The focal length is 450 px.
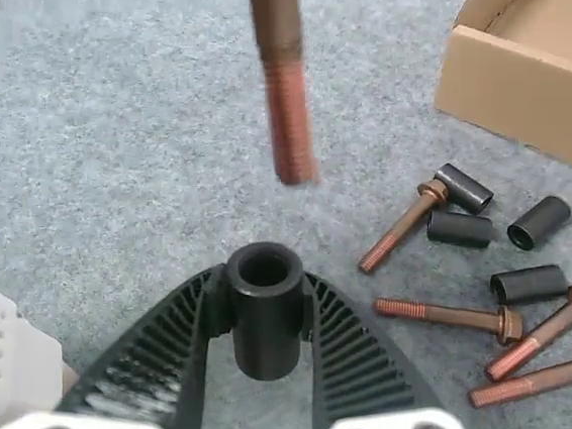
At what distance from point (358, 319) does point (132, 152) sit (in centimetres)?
27.4

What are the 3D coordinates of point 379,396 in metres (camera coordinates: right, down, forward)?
(0.017, 0.034, 0.086)

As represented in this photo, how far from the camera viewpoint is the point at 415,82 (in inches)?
13.92

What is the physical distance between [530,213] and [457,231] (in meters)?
0.05

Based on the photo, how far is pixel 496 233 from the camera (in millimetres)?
279

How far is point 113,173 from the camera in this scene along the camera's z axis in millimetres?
329

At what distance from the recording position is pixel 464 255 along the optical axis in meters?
0.27

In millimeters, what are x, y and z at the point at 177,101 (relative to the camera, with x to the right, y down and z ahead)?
(-87, -90, 364)

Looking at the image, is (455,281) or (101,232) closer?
(455,281)

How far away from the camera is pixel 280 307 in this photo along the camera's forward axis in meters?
0.12

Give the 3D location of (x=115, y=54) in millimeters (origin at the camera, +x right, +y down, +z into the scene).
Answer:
(-150, -142, 402)

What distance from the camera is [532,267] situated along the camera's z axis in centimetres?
25.2

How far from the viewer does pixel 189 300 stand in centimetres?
11.7

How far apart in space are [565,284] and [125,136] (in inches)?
12.08

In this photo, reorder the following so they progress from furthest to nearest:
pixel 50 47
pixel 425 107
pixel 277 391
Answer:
pixel 50 47 → pixel 425 107 → pixel 277 391

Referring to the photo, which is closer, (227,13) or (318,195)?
(318,195)

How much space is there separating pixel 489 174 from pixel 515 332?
0.368 ft

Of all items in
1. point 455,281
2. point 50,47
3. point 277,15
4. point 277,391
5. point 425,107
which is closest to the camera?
point 277,15

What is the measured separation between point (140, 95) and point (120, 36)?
0.08 metres

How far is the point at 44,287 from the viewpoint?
285 mm

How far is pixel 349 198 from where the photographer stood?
11.86 inches

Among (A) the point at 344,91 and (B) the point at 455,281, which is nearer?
(B) the point at 455,281

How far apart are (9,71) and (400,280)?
1.233ft
